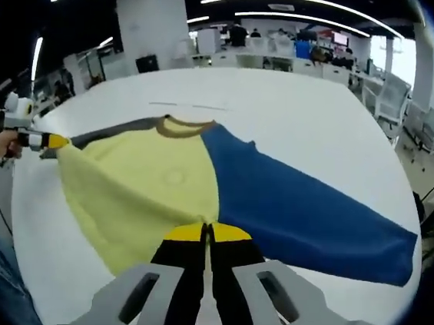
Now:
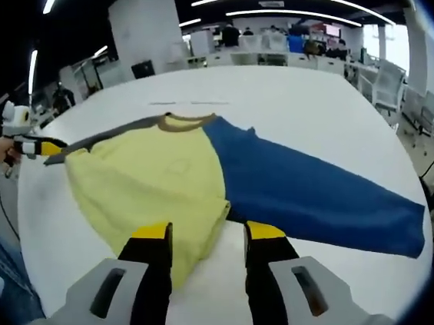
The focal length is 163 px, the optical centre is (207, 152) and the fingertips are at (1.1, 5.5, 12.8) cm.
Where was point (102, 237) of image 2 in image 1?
[93, 247]
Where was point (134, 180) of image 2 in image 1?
[128, 188]
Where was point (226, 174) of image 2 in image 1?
[221, 189]
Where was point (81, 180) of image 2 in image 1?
[74, 181]
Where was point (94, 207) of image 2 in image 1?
[85, 212]
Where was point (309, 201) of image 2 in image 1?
[303, 227]
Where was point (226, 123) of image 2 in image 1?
[225, 132]
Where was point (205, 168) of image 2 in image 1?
[201, 181]
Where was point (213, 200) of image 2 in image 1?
[207, 217]
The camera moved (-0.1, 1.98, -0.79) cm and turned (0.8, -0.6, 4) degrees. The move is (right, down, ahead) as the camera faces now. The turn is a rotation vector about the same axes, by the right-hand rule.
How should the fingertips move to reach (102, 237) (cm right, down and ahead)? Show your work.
In image 1: (93, 247)
Lens distortion: too large to triangulate
Depth ~ 14.7 cm
Right of the camera ~ -12.7 cm
Down from the camera ~ 10.3 cm
From the fingertips = (right, down, depth) - fingertips = (-12.7, 10.3, 14.7) - (1.1, 5.5, 12.8) = (-13.8, 4.8, 1.9) cm
Between the fingers? no
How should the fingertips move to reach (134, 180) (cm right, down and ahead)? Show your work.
In image 1: (128, 188)
Lens distortion: too large to triangulate
Depth ~ 21.9 cm
Right of the camera ~ -10.7 cm
Down from the camera ~ 4.1 cm
From the fingertips = (right, down, depth) - fingertips = (-10.7, 4.1, 21.9) - (1.1, 5.5, 12.8) = (-11.8, -1.4, 9.1) cm
Between the fingers? no
